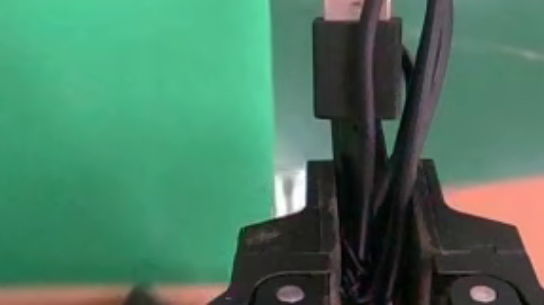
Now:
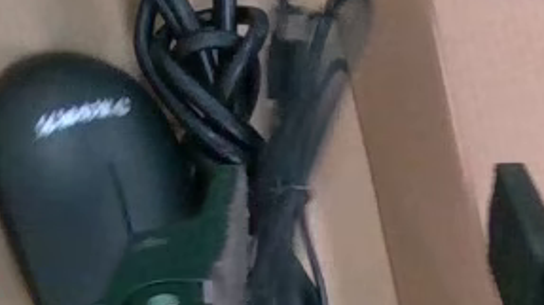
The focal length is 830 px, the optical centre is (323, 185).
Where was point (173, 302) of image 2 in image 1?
on the gripper
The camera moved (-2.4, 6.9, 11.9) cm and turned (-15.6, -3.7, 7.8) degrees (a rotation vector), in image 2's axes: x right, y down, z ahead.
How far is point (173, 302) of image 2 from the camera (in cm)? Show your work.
In image 1: it moves with the camera, so can't triangulate
Estimated depth: about 11.5 cm
